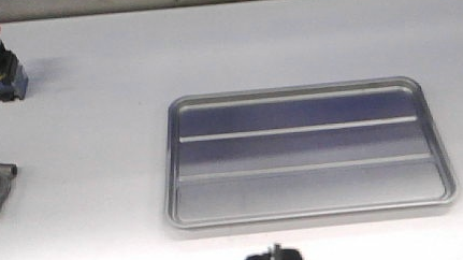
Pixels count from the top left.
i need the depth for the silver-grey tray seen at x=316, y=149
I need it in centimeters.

about 46.0 centimeters

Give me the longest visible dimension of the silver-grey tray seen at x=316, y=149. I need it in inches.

about 9.2 inches

